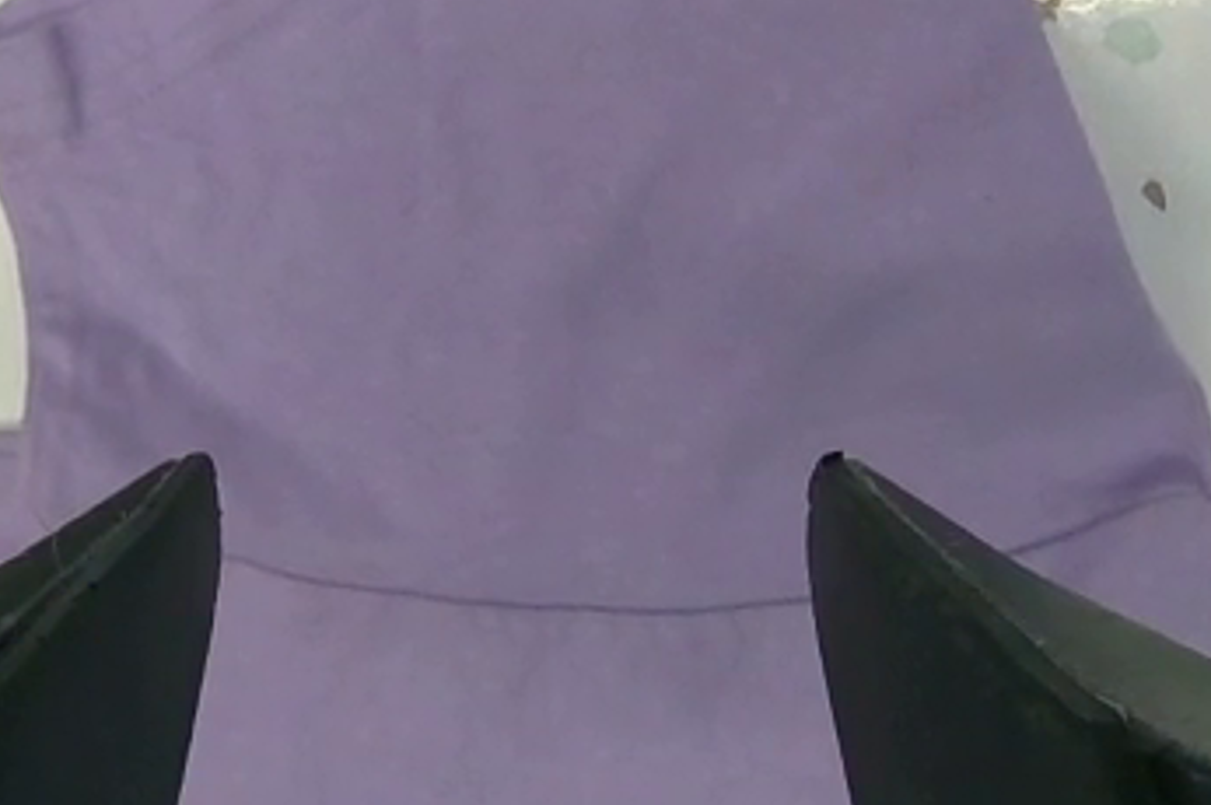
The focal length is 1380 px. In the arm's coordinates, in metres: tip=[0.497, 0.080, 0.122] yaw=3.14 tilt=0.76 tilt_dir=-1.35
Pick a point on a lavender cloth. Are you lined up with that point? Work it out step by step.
Lavender cloth: pixel (558, 141)
Spot straight below the gripper: (636, 350)
Offset right in the picture ≈ -0.015 m
Offset up in the picture ≈ 0.038 m
Picture right, in the arm's axes = (cos(yaw), sin(yaw)) = (cos(3.14), sin(3.14)) = (-1.000, 0.002)
Picture up, in the arm's axes = (-sin(yaw), cos(yaw)) = (-0.002, -1.000)
Move = offset right × picture right + offset up × picture up = -0.015 × (-1.000, 0.002) + 0.038 × (-0.002, -1.000) = (0.015, -0.038) m
Target = tip + move = (0.497, 0.080) + (0.015, -0.038) = (0.512, 0.042) m
Distance to move = √(0.015² + (-0.038)²) = 0.041 m
Lined up (within 0.02 m)? 0.041 ≥ 0.02, so no
